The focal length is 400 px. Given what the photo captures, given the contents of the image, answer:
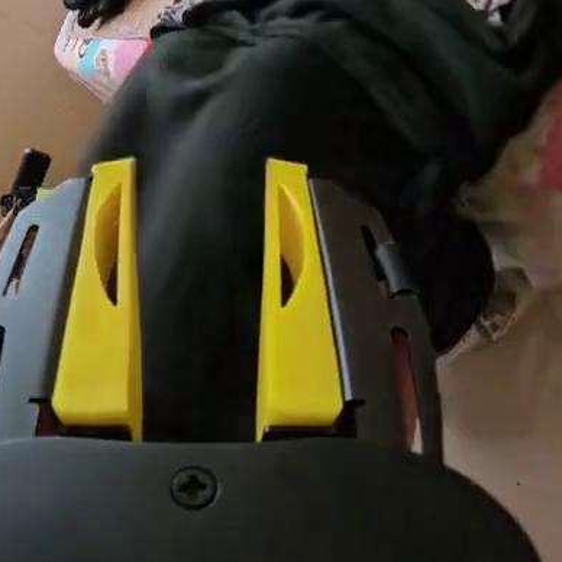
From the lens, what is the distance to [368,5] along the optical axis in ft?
0.764

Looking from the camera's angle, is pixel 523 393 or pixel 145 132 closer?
pixel 145 132

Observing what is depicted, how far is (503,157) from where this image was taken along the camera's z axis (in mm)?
263

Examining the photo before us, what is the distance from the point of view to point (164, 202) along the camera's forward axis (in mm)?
280

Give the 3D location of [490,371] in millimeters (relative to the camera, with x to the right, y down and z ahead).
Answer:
(449, 209, 835)

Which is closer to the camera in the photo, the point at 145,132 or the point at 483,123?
the point at 483,123

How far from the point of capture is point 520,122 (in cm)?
21.9

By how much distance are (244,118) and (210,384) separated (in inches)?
6.64

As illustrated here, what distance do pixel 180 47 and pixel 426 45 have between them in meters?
0.231

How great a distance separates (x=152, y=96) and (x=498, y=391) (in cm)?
86.5

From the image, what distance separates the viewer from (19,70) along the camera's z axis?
126.1 cm

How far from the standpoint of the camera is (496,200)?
1.051 feet

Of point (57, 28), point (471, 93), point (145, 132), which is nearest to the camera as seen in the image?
point (471, 93)

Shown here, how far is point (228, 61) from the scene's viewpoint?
10.91 inches

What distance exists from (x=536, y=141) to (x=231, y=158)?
0.666 ft

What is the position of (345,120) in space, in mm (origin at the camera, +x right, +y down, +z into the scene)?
(42, -95, 235)

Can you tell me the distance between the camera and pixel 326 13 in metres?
0.250

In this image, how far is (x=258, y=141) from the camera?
0.236 meters

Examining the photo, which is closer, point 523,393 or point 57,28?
point 523,393

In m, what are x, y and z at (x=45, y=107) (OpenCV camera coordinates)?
(-1.002, -0.711, 1.414)

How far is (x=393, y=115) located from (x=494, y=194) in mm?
141

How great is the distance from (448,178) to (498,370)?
73.9cm

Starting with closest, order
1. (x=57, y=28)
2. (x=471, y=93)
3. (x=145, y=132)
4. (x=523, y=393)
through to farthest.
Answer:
(x=471, y=93)
(x=145, y=132)
(x=523, y=393)
(x=57, y=28)
